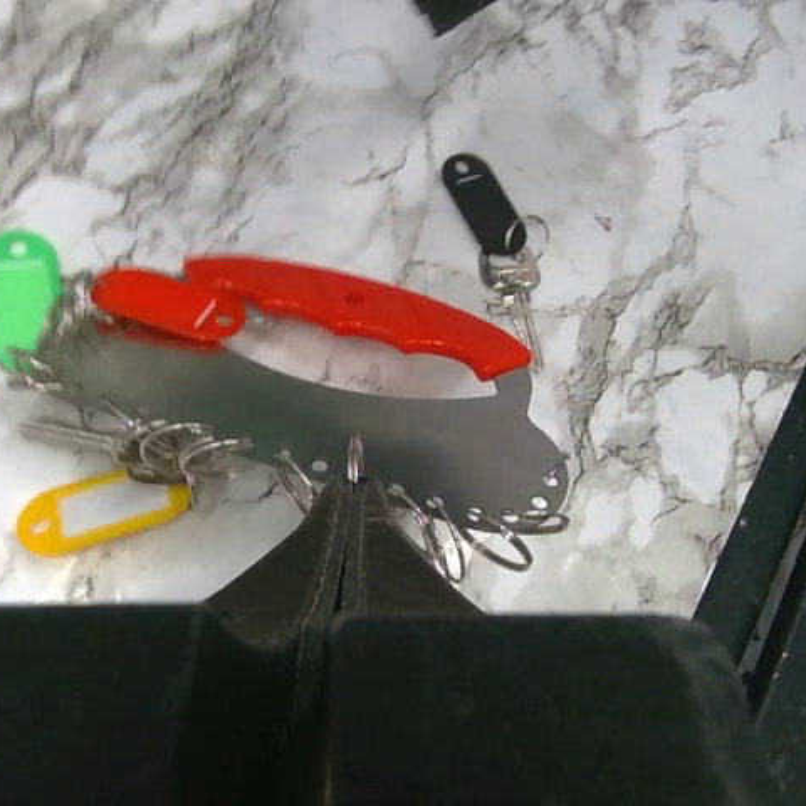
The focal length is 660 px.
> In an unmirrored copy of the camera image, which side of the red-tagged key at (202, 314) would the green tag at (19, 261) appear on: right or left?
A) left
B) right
A) left
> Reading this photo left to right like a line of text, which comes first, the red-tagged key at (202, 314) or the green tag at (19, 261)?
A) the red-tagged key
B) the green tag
B) the green tag
